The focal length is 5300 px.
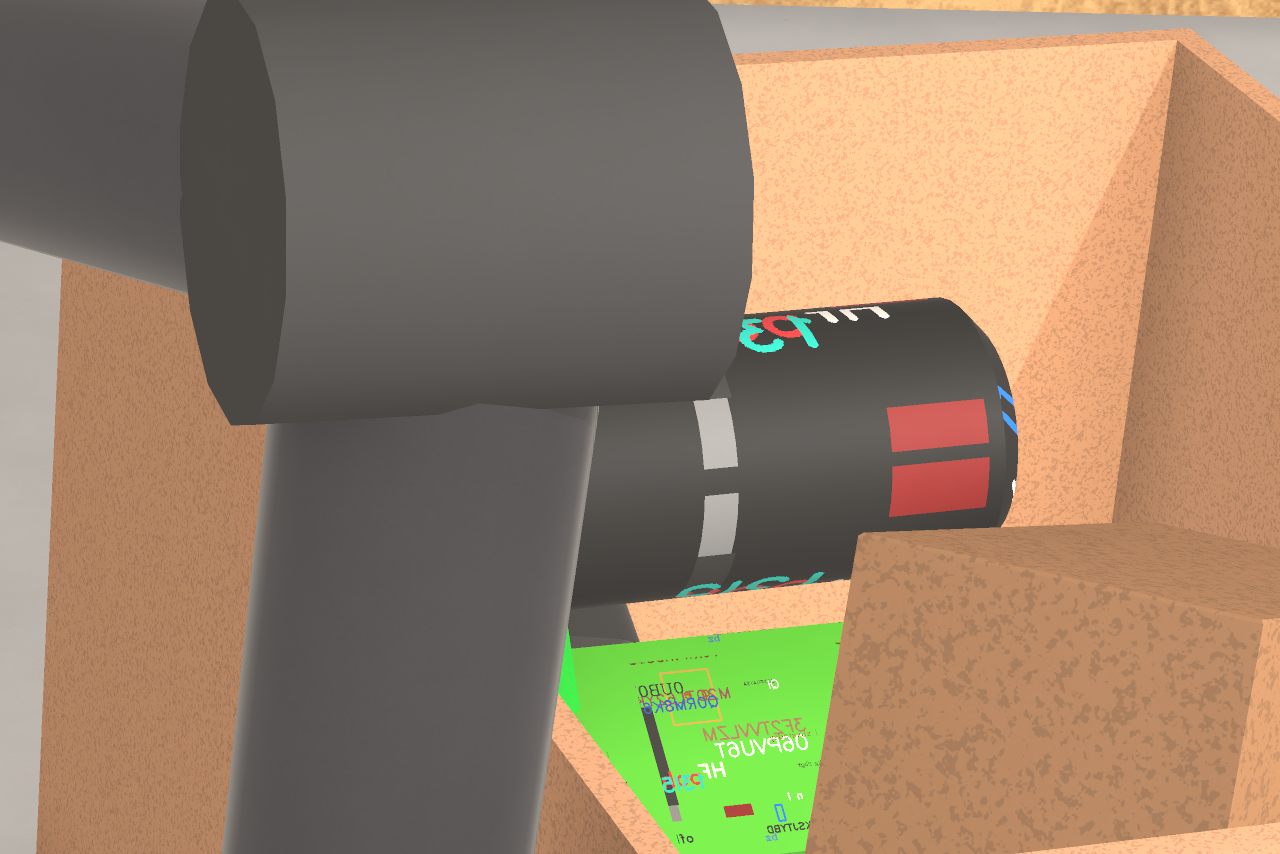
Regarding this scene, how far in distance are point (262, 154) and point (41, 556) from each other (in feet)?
2.355

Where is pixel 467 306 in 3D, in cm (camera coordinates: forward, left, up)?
(83.1, 2.7, 1.9)

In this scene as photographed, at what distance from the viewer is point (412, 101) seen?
32.55 inches

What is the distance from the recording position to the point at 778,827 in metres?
1.243

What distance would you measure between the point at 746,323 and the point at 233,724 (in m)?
0.153

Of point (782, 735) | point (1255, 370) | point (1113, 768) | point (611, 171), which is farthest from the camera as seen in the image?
point (1255, 370)

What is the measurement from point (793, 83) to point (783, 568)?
0.523 ft

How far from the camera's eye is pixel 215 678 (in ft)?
3.901

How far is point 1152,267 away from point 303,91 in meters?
0.595

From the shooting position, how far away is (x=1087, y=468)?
1.411 meters

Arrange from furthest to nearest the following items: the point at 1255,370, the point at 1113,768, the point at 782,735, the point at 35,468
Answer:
the point at 35,468 > the point at 1255,370 > the point at 782,735 > the point at 1113,768

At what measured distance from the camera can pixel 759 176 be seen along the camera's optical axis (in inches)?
52.60

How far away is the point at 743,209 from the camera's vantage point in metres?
0.841

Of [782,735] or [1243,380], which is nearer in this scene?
[782,735]

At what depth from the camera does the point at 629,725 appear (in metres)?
1.246

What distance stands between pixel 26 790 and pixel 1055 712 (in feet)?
1.304

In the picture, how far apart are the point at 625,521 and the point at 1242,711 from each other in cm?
17.5

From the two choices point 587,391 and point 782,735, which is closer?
point 587,391

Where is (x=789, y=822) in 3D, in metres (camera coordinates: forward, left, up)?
(1.245, -0.035, -0.093)

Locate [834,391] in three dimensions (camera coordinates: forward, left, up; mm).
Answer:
(1214, -45, 8)

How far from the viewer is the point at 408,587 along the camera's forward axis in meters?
0.871

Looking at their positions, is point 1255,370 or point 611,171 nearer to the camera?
point 611,171

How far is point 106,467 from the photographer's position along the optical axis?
1260 millimetres
